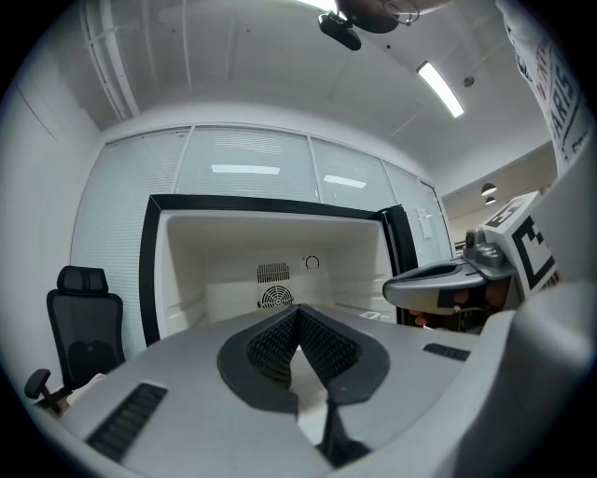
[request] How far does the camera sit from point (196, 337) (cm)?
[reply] Roughly 5.4cm.
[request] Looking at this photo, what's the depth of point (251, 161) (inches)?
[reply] Roughly 36.8in.
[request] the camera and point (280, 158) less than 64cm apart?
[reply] No.
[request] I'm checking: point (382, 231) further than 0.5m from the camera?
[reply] No.
